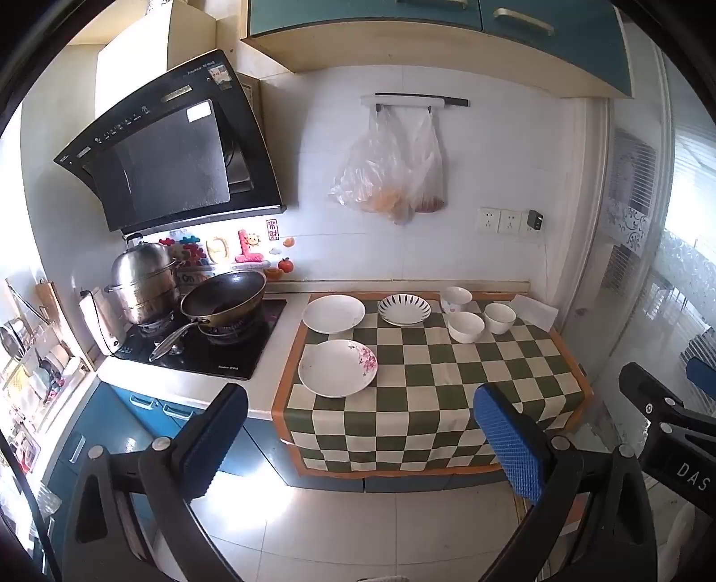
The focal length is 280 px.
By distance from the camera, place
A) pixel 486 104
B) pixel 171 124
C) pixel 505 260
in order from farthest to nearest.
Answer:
1. pixel 505 260
2. pixel 486 104
3. pixel 171 124

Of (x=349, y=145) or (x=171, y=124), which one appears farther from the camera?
(x=349, y=145)

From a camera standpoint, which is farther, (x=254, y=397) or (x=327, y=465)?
(x=327, y=465)

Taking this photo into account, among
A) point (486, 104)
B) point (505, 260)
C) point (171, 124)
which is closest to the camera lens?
point (171, 124)

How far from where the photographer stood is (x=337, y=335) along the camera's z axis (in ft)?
2.775

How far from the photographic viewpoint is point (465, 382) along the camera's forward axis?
664 millimetres

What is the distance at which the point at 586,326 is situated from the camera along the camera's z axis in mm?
754

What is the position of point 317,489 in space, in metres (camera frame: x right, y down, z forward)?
(-0.202, 0.810, 0.998)

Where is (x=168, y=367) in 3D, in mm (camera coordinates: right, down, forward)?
(-628, 203, 709)

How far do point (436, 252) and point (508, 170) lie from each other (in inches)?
16.02

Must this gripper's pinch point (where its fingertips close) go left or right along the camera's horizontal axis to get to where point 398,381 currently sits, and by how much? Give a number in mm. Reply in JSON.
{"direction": "right", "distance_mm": 93}

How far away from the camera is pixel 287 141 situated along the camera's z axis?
75.7cm

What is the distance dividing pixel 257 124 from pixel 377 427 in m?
0.816

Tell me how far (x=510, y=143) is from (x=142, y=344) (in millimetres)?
1509

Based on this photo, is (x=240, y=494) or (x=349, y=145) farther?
(x=240, y=494)

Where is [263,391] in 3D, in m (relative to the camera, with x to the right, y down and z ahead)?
(-0.259, 0.228, 0.661)

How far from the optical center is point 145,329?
83.0 cm

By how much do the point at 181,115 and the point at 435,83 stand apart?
2.431 feet

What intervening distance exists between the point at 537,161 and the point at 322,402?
3.399 feet

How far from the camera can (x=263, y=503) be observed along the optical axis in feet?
3.237

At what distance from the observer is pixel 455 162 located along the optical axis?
77.5cm

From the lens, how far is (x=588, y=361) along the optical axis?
730 mm

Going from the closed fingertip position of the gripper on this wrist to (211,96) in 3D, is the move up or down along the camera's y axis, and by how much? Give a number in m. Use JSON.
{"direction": "up", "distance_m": 0.535}

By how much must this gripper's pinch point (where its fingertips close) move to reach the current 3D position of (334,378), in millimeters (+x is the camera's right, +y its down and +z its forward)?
(-75, 160, 568)

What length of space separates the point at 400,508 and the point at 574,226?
1351mm

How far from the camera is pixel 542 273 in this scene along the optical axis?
946 millimetres

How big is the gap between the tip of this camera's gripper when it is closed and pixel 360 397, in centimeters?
55.0
